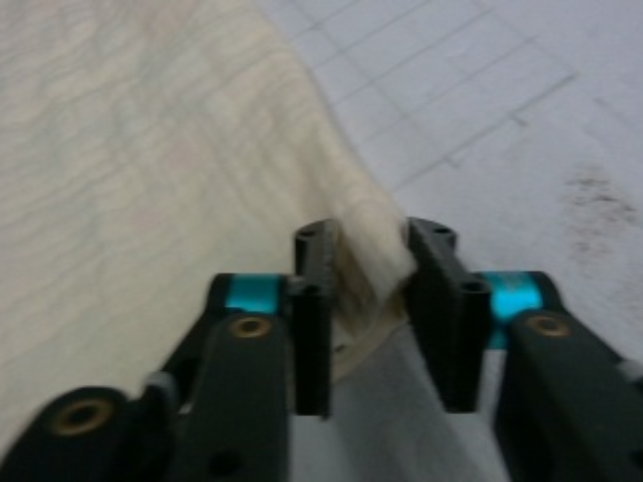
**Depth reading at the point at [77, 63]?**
0.186 metres

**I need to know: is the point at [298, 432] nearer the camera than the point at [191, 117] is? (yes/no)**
Yes

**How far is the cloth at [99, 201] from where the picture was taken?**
0.147 metres

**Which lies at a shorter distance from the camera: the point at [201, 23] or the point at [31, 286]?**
The point at [31, 286]

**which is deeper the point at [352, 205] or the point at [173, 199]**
The point at [173, 199]

